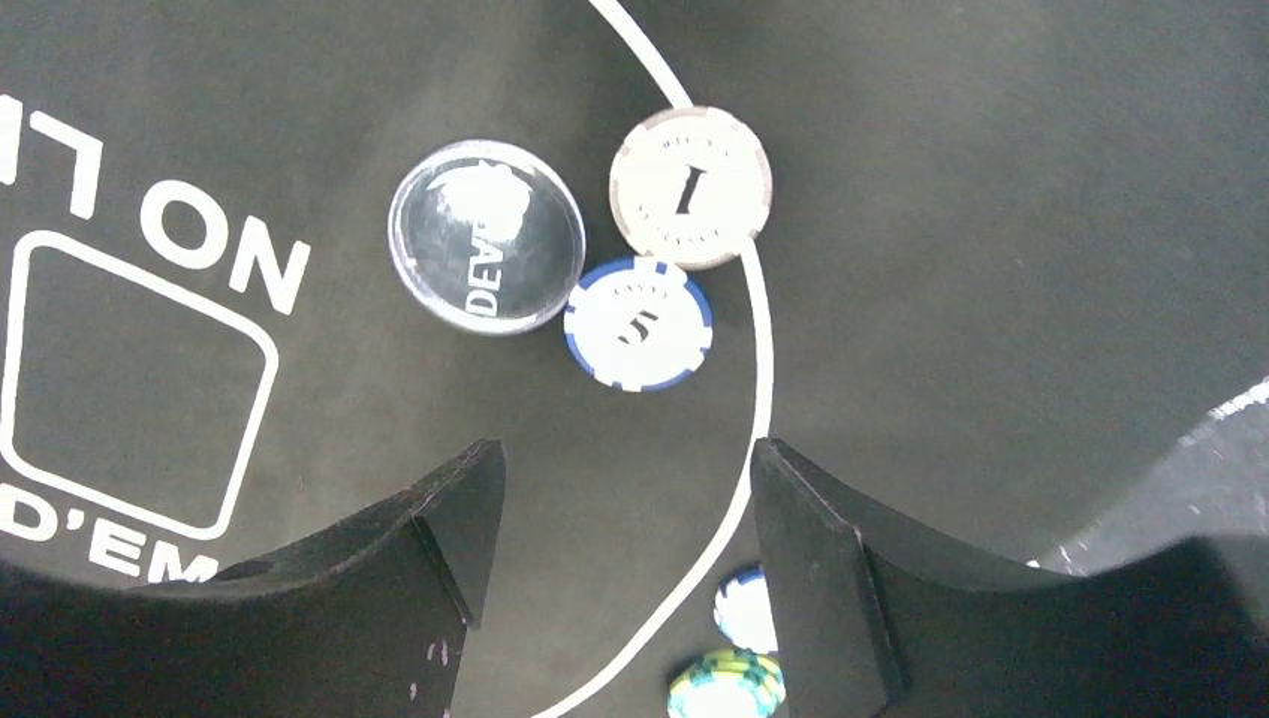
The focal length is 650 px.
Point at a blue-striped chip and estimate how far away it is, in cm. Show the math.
Location: (638, 322)
Edge pixels: (573, 357), (703, 292)
Span in pixels = sqrt((703 - 573)**2 + (357 - 292)**2) = 145 px
True span ~ 4.0 cm
Distance = focal length * true span / span in pixels = 650 * 4.0 / 145 = 17.9 cm
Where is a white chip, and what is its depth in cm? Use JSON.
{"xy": [692, 186], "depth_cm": 15.9}
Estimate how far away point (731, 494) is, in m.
0.21
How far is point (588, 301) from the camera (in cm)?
17.4
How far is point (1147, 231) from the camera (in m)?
0.16
